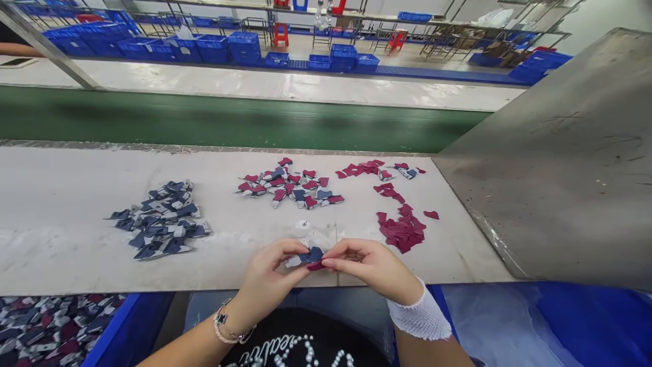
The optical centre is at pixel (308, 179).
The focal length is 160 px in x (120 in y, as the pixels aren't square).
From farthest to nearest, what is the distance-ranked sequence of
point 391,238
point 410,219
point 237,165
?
point 237,165 → point 410,219 → point 391,238

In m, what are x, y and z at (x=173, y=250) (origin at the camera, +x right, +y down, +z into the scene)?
(-0.250, 0.175, 0.295)

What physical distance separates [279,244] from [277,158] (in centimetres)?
31.2

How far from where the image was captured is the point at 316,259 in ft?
0.800

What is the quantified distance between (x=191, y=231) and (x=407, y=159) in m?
0.618

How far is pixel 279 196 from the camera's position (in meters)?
0.377

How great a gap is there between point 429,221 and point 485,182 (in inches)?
6.78

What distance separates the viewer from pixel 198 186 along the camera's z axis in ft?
1.284

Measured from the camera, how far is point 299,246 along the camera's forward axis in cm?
23.6

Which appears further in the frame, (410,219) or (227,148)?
(227,148)

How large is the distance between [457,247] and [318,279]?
1.021 ft

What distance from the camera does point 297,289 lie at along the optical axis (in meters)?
0.438

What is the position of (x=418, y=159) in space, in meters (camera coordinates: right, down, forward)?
(0.348, -0.081, 0.504)

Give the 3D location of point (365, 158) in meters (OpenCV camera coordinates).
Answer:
(0.174, -0.083, 0.489)

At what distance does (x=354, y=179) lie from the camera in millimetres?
438

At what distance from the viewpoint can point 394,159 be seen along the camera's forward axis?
1.624 ft

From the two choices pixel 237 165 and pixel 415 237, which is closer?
pixel 415 237

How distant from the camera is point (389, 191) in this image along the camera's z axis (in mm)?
420

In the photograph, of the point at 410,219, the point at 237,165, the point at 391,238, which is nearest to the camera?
the point at 391,238

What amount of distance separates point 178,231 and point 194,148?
31.9 centimetres

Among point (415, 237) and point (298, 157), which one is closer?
point (415, 237)

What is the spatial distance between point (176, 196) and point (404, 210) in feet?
1.731

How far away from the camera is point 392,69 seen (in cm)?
315.0
